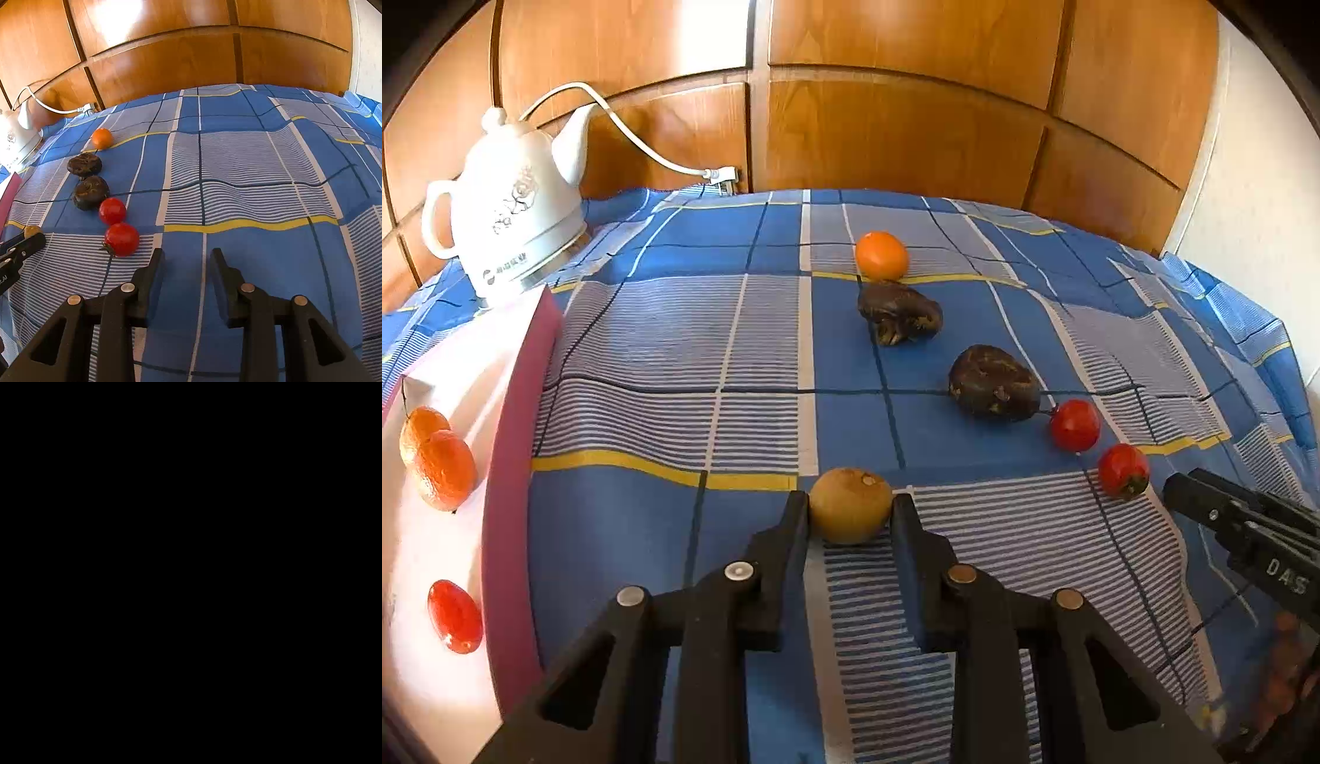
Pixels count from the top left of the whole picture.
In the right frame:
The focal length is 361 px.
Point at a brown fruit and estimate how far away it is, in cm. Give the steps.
Location: (852, 505)
Opposite edges: (809, 507), (891, 507)
Size in pixels = 891 - 809 = 82 px
Real size ~ 2.6 cm
Depth = focal length * real size / size in pixels = 361 * 2.6 / 82 = 11.4 cm
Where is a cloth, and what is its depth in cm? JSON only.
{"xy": [662, 351], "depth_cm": 17.1}
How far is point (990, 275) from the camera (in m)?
0.257
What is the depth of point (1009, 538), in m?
0.123
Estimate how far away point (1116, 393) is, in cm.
18.4
